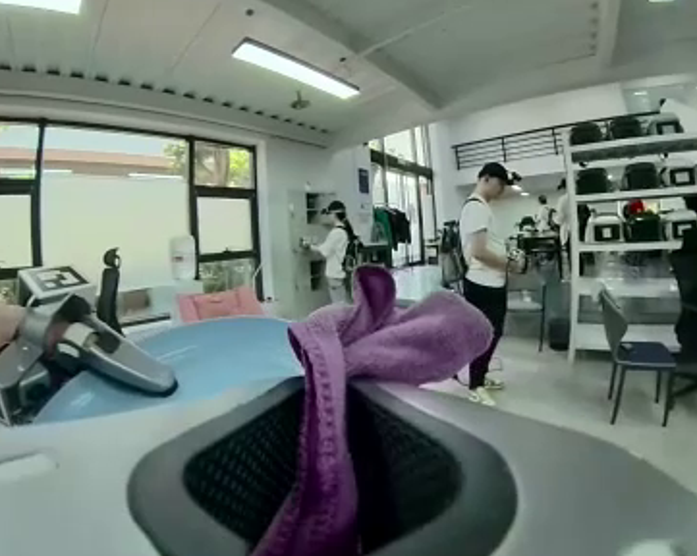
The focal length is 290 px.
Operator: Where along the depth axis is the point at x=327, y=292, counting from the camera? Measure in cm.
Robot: 390.6 cm
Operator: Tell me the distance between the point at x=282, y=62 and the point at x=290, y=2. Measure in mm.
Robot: 439 mm
